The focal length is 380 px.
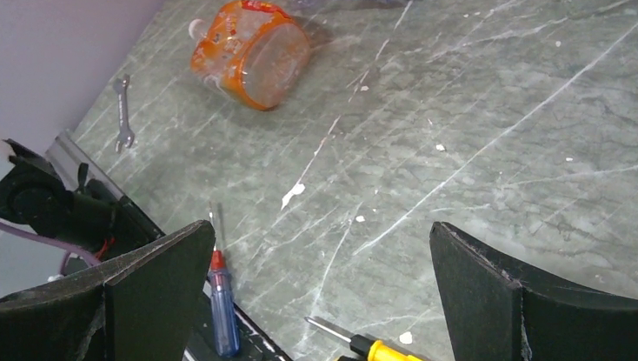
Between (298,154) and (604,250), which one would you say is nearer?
(604,250)

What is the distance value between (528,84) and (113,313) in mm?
333

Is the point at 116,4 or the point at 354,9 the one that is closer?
the point at 354,9

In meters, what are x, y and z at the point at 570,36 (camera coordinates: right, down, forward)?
(0.212, -0.121, 0.306)

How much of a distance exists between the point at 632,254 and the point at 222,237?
356 mm

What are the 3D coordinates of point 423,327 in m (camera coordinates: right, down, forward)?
(0.079, 0.111, 0.279)

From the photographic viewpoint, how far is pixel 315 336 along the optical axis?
1.047 ft

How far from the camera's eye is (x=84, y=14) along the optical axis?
2.114 feet

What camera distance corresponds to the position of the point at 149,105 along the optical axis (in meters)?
0.593

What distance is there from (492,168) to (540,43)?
0.403 feet

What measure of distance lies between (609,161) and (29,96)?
31.29 inches

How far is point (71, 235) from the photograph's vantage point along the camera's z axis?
456mm

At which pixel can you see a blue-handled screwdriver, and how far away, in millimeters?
[222,305], 362 millimeters

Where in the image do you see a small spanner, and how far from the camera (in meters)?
(122, 114), 0.622 meters

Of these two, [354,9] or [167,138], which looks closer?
[354,9]

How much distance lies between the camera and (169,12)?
0.678 m

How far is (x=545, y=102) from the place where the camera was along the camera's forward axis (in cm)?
29.6

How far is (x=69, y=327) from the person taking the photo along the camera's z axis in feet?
0.239

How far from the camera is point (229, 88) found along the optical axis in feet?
1.367
